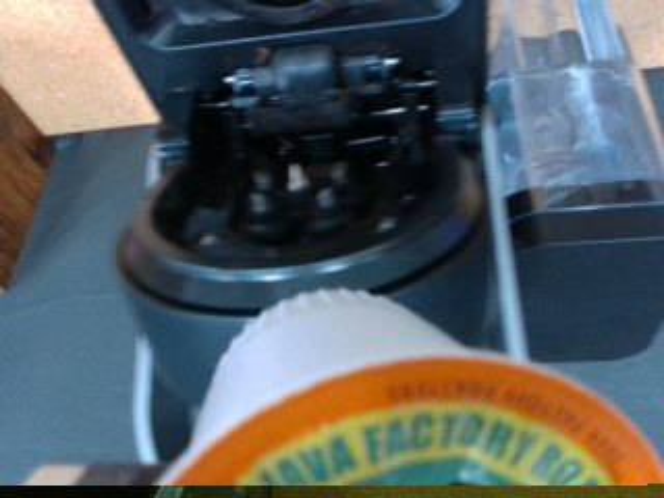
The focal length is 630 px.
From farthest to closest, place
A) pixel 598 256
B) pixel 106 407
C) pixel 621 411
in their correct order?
pixel 106 407 → pixel 621 411 → pixel 598 256

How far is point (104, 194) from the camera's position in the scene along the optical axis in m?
0.60

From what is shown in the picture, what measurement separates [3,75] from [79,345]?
0.27 m

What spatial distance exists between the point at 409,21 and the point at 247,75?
0.06 meters

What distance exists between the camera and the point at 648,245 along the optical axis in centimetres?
24.2

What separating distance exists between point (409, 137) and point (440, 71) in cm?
2.4

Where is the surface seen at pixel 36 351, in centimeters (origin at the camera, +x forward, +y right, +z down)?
(51.3, -24.6, 8.3)

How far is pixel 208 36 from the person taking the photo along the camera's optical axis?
0.21 meters

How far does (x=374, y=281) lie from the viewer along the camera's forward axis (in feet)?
0.47

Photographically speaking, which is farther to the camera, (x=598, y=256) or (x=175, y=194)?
(x=598, y=256)

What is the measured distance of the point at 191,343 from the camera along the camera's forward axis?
150mm

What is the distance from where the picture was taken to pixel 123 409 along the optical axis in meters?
0.46

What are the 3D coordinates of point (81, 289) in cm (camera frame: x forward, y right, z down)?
(53.7, -21.9, 3.5)

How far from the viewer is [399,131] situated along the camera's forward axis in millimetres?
221

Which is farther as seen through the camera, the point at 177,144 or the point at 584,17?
the point at 584,17

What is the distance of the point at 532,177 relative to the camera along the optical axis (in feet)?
0.88

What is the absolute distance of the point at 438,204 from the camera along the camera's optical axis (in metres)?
0.16

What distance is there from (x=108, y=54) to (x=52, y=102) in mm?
94

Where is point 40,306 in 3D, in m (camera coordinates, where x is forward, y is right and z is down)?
(0.542, -0.256, 0.049)

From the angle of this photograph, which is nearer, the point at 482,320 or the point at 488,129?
the point at 482,320

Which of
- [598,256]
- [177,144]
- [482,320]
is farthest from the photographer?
[598,256]

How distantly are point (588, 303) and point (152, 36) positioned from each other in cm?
20.7

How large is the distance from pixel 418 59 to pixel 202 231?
3.61 inches
